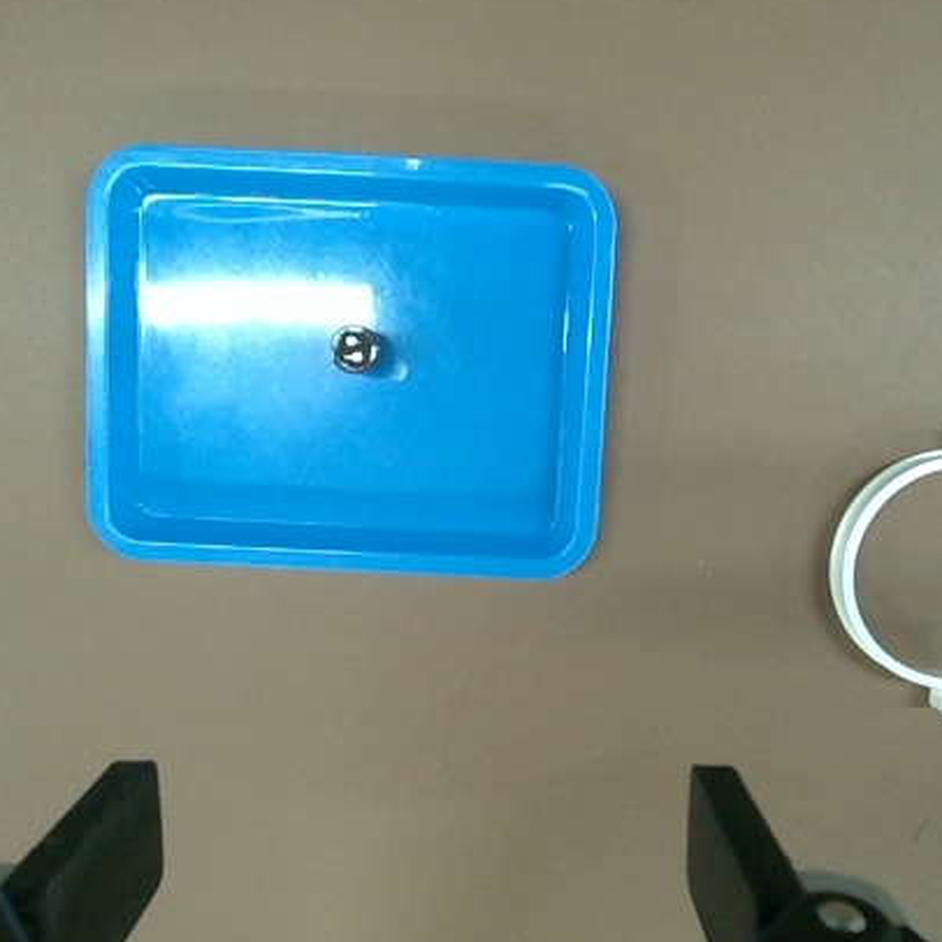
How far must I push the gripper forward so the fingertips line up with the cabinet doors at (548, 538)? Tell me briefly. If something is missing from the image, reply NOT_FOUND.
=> NOT_FOUND
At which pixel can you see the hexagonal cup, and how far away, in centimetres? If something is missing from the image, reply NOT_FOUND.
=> NOT_FOUND
